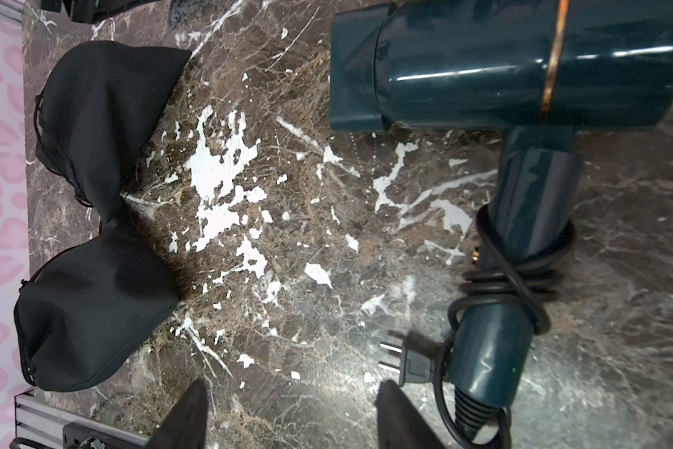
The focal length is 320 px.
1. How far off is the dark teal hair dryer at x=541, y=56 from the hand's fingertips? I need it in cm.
15.9 cm
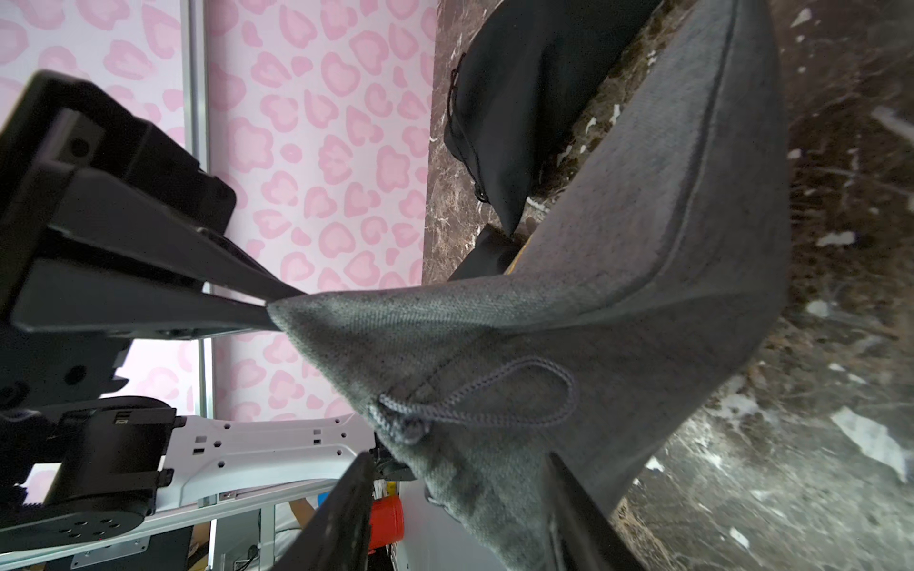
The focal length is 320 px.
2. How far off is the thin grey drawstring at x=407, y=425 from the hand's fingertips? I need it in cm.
1.9 cm
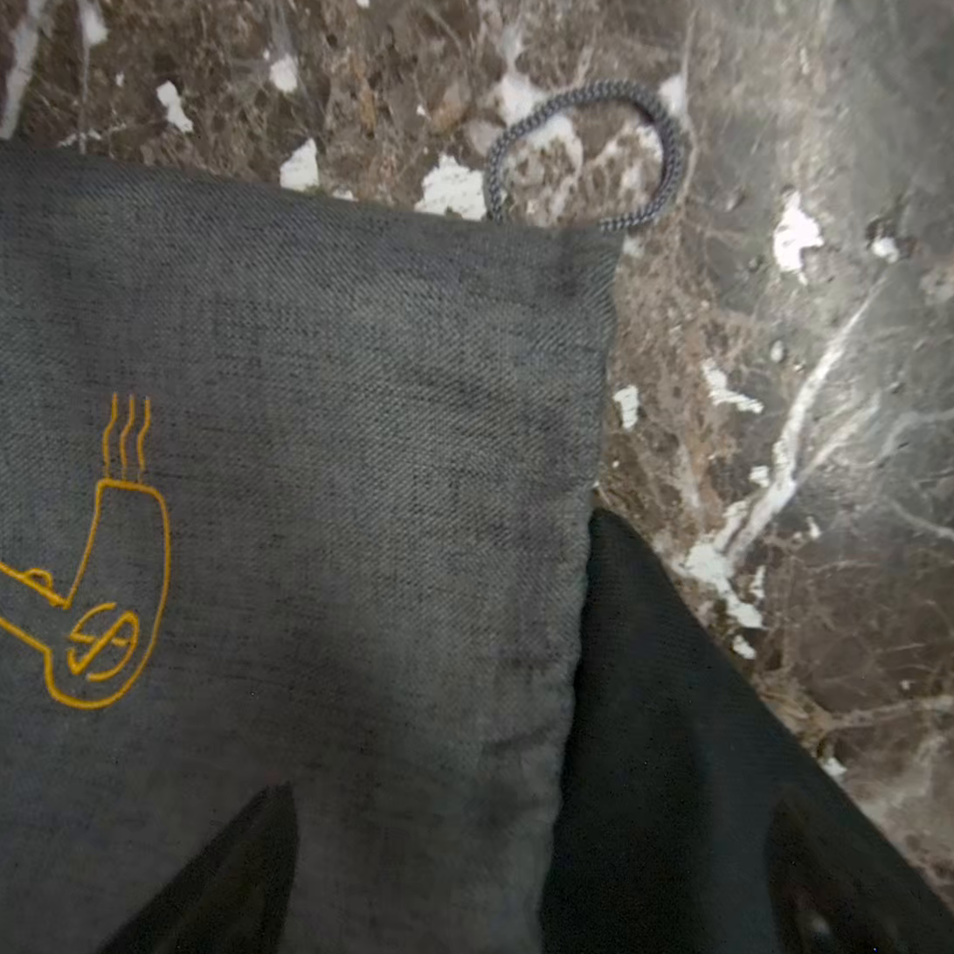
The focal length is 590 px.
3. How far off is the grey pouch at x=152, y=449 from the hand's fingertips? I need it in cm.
11.4 cm
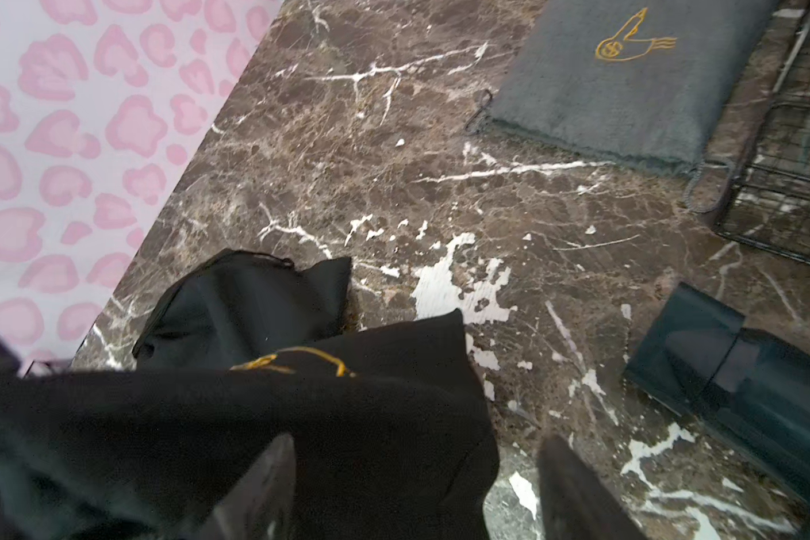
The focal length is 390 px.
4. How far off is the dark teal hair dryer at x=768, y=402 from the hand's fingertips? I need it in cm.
21.6 cm
